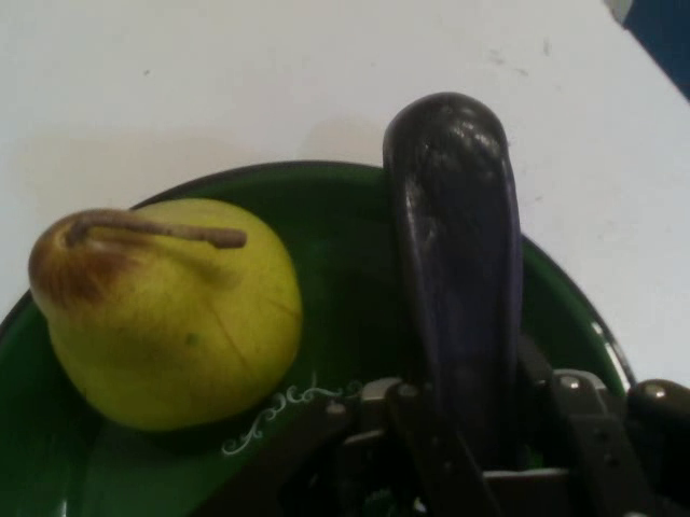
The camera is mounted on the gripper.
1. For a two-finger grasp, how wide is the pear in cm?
7.7 centimeters
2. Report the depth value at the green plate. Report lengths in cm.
25.2 centimeters
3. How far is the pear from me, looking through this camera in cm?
17.6 centimeters
